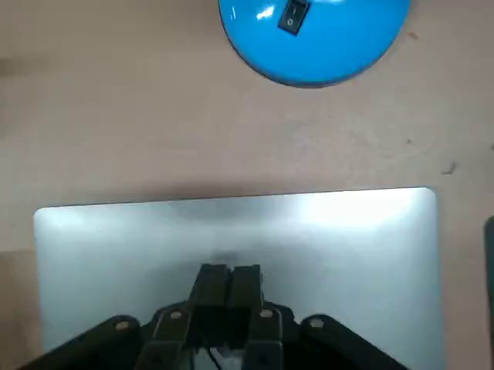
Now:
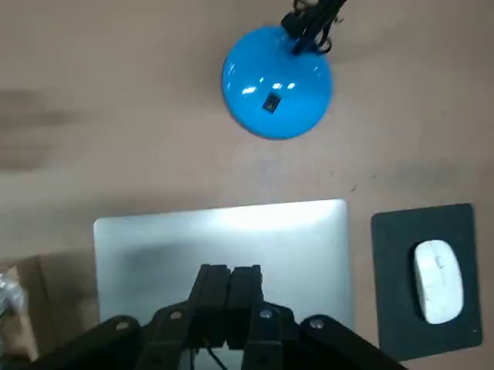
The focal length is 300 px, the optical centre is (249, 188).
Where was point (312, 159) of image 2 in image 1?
[372, 118]
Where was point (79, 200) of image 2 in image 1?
[22, 181]
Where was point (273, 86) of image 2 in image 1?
out of view
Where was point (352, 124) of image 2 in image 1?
[450, 55]
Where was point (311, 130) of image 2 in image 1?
[372, 69]
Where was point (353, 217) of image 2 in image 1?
[449, 221]
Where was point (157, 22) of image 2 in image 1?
out of view
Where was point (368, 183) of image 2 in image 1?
[480, 160]
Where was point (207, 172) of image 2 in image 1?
[197, 141]
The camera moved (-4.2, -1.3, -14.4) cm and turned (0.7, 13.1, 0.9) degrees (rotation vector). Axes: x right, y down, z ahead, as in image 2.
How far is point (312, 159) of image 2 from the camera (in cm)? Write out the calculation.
In image 1: (372, 118)
Lens distortion: small
With the camera's turn undone = (372, 118) rotated by (-0.7, -13.1, -0.9) degrees = (296, 125)
Parallax in y = 125 - 159 = -34 px
Pixels from centre = 125 - 188 = -63 px
Depth = (focal length * move down - pixels from centre * move ahead) / parallax = (300 * (-1.3) - (-63) * (-14.4)) / (-34) = (-390 - 907.2) / (-34) = -1297.2 / (-34) = 38.2 cm
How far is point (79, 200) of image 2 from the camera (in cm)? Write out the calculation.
In image 1: (22, 181)
Lens distortion: small
With the camera's turn undone = (22, 181) rotated by (-0.7, -13.1, -0.9) degrees = (-111, 188)
Parallax in x = -111 - 79 = -190 px
Pixels from centre = -111 - 249 = -360 px
Depth = (focal length * move right - pixels from centre * move ahead) / parallax = (300 * (-4.2) - (-360) * (-14.4)) / (-190) = (-1260 - 5184) / (-190) = -6444 / (-190) = 33.9 cm
